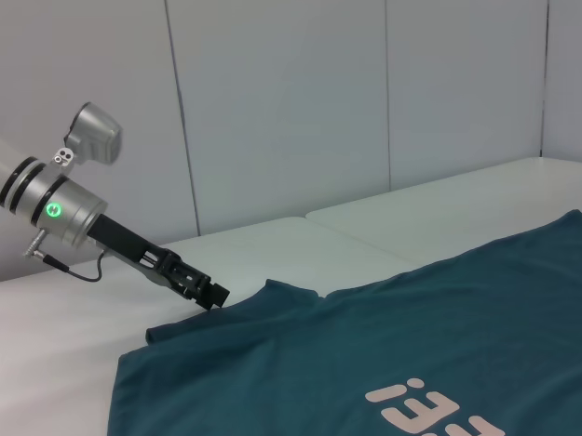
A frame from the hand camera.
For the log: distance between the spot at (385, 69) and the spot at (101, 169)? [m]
Approximately 0.522 m.
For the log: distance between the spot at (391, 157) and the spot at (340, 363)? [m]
Approximately 0.647 m.
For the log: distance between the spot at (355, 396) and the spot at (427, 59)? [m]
Approximately 0.775 m.
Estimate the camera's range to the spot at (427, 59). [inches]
Approximately 41.5 in.
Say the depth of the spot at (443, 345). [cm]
Approximately 50.8 cm.
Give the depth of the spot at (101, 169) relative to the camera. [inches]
Approximately 33.4 in.
